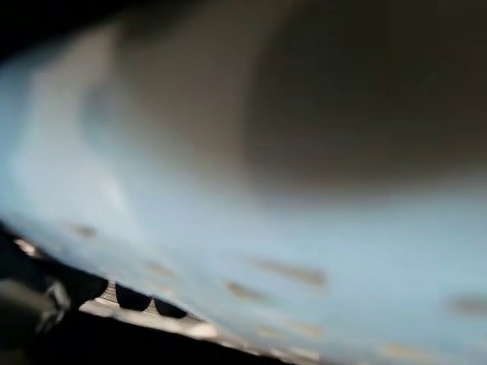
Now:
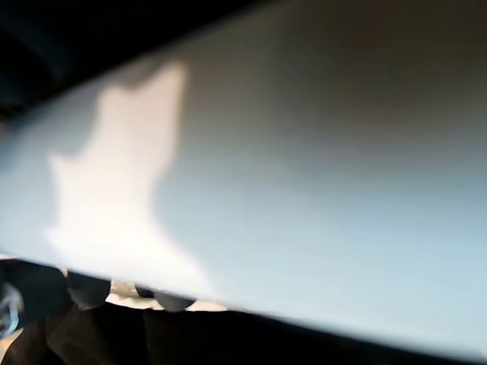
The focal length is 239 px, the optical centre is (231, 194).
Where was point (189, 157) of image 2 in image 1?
out of view
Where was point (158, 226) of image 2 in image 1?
out of view
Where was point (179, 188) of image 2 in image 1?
out of view
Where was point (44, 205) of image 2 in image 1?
out of view
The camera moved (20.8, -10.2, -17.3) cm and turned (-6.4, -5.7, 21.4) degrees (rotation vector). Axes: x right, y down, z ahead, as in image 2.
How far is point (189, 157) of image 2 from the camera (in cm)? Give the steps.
Same point in image 1: out of view, so can't triangulate
Estimated depth ≈ 6.8 cm
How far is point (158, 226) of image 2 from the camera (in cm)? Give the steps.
Same point in image 1: out of view, so can't triangulate
Estimated depth ≈ 6.9 cm
